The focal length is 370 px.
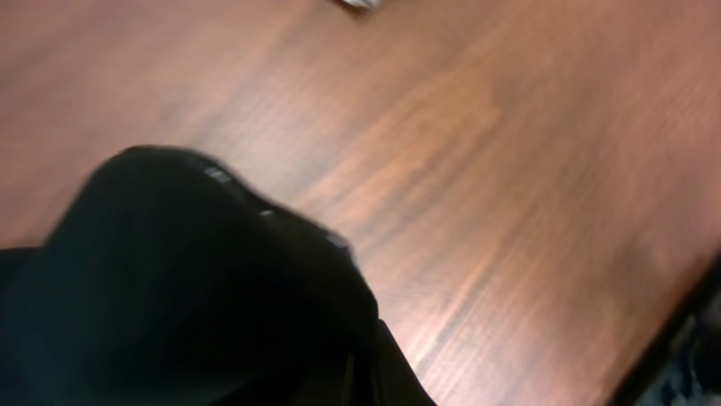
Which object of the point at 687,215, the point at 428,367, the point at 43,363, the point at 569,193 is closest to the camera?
the point at 43,363

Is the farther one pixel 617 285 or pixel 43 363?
pixel 617 285

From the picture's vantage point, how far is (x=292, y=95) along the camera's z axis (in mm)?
314

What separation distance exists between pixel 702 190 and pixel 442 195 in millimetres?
325

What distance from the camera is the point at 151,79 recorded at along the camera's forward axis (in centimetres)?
28.9

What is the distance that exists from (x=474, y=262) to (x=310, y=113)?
0.671 feet

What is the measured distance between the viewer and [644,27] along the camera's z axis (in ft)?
1.335

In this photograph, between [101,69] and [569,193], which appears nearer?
[101,69]

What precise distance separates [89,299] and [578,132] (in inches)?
18.21

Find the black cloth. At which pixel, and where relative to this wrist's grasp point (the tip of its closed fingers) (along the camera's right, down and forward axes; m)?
(169, 294), offset (-0.139, 0.032, 0.169)

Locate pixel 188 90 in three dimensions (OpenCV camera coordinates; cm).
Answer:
(-14.0, -9.2, 29.5)

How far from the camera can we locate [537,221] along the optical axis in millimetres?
365

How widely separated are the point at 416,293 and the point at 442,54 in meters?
0.225

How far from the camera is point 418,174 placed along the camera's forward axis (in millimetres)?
338

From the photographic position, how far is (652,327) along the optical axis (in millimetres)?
393

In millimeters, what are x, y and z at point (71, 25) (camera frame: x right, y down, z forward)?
(-222, -137, 277)

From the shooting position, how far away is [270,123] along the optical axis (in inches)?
12.17

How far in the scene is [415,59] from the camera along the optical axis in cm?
34.1
